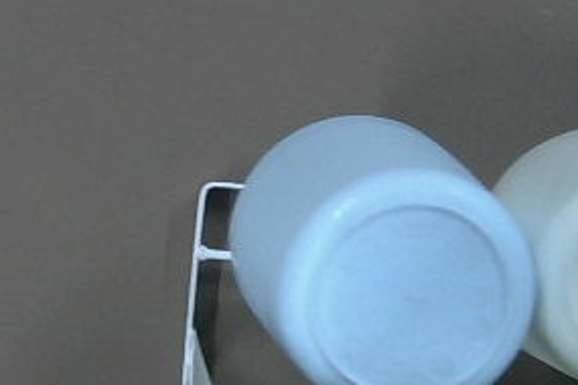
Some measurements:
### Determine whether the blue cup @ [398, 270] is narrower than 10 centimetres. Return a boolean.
true

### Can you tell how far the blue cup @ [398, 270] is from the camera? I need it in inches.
It's roughly 9 inches from the lens.

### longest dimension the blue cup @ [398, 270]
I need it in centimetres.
It's about 9 centimetres long.

